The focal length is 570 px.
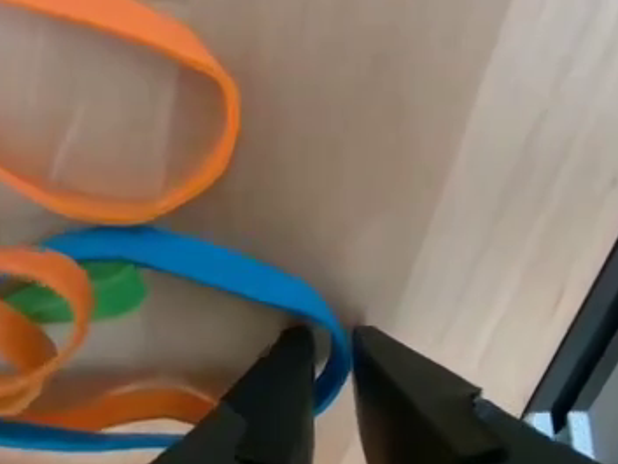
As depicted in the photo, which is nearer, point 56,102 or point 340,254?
point 56,102

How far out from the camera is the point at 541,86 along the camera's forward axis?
0.087 metres

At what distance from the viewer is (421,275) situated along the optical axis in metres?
0.097

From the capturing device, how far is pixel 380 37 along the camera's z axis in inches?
3.00

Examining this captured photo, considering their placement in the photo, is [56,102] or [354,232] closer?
[56,102]

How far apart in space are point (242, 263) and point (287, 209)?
0.010 m

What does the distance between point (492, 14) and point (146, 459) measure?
0.091 meters

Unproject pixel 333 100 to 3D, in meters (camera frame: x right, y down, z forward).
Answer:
(0.003, -0.018, 0.078)

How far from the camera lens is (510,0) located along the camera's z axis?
0.259 feet

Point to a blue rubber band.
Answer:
(233,279)

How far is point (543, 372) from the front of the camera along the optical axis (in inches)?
4.66

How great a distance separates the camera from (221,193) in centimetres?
7.8

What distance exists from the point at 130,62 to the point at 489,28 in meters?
0.048

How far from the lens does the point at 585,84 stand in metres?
0.089

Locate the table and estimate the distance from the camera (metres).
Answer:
(445, 130), 0.086 metres

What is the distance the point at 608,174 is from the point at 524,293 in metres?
0.025

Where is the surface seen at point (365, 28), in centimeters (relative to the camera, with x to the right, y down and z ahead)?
(0.7, -2.6, 7.5)

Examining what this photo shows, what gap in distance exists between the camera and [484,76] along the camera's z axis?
0.083m
